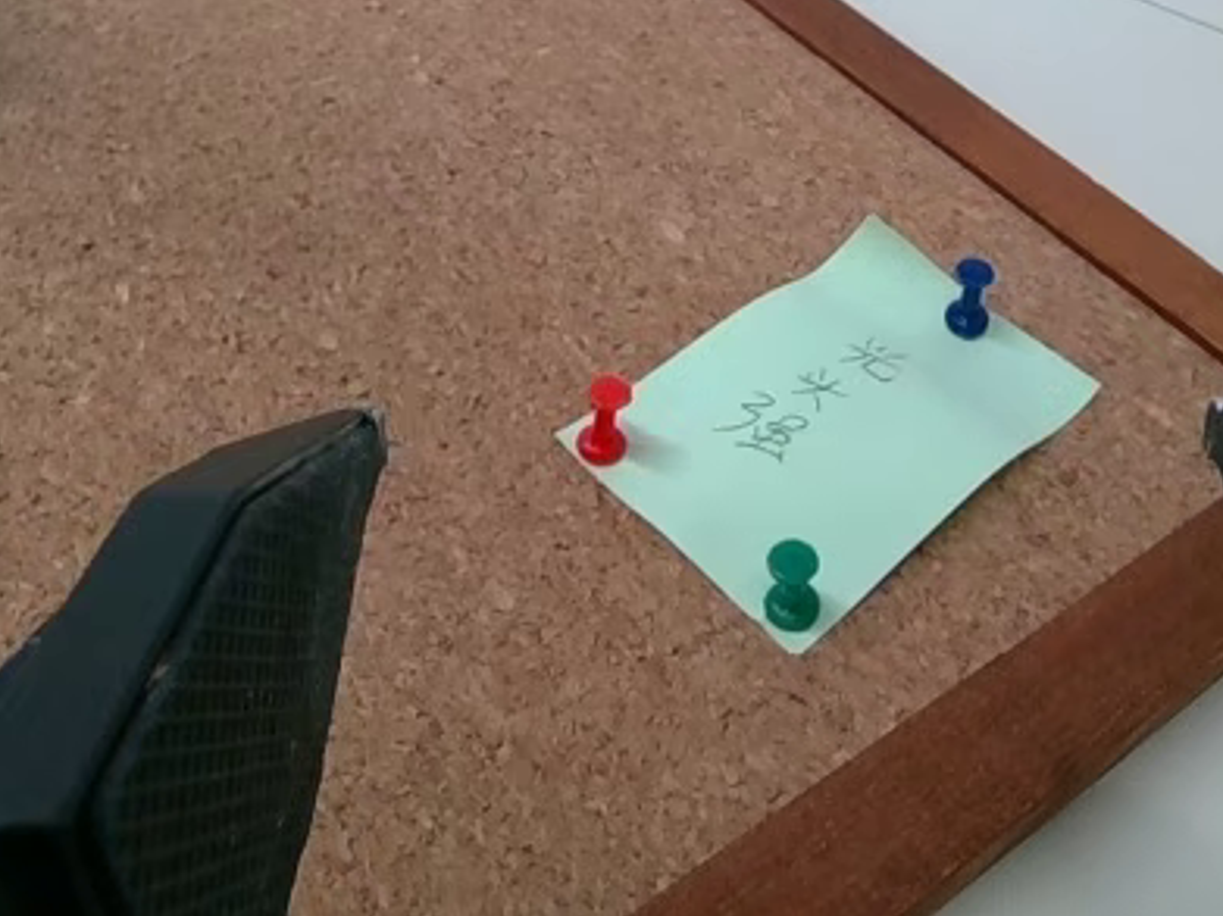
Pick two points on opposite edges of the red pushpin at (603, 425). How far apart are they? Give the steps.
Real span ≈ 1.5 cm
Endpoints: (599, 468), (609, 374)
Span in pixels = √((609 − 599)² + (468 − 374)²) = 95 px
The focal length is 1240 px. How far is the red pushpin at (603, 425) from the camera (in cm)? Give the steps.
Depth = focal length × real span ÷ span in pixels = 1240 × 1.5 ÷ 95 = 19.6 cm
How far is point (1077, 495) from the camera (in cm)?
18.8
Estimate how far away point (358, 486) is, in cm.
9.2
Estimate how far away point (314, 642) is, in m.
0.08
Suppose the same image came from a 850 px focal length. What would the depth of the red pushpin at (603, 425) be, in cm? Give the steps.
Depth = focal length × real span ÷ span in pixels = 850 × 1.5 ÷ 95 = 13.4 cm
